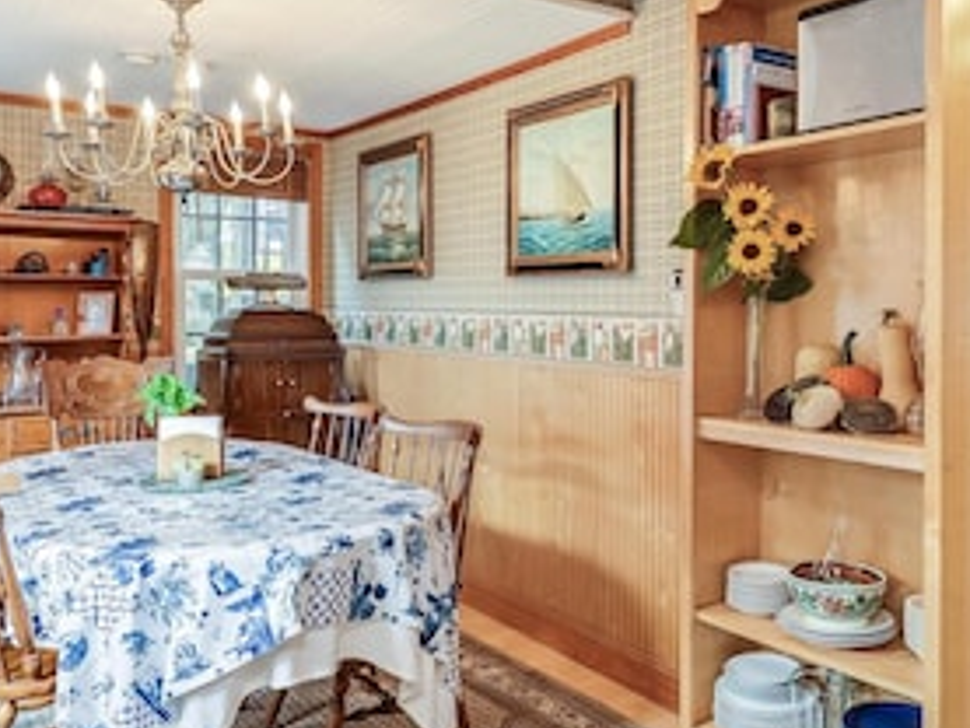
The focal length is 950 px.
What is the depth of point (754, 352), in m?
2.664
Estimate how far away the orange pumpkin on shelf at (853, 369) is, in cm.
235.7
